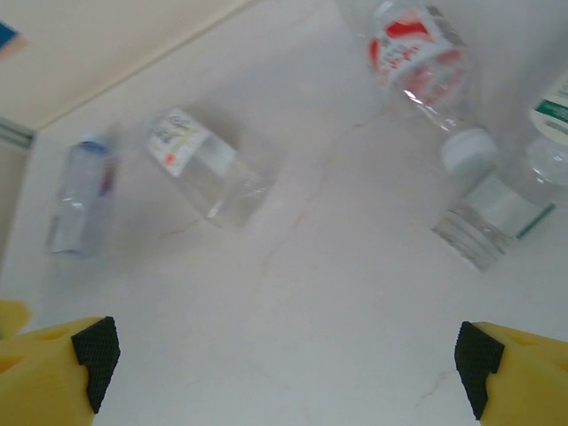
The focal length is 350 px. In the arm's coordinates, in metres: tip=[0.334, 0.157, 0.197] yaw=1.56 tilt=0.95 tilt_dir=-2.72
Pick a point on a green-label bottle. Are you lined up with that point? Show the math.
Green-label bottle: at (501, 208)
Where the gripper would land if lowered vertically: (418, 343)
Offset right in the image ~ 0.063 m
Offset up in the image ~ 0.073 m
Image right, in the arm's axes = (cos(yaw), sin(yaw)) = (cos(1.56), sin(1.56)) = (0.011, 1.000)
Image up, in the arm's axes = (-sin(yaw), cos(yaw)) = (-1.000, 0.011)
Move = offset right * image right + offset up * image up = 0.063 * (0.011, 1.000) + 0.073 * (-1.000, 0.011) = (-0.072, 0.064) m
Target = tip + move = (0.334, 0.157) + (-0.072, 0.064) = (0.262, 0.221) m
Distance to move = sqrt((-0.072)**2 + 0.064**2) = 0.096 m
Lined up (within 0.02 m)? 0.096 >= 0.02, so no
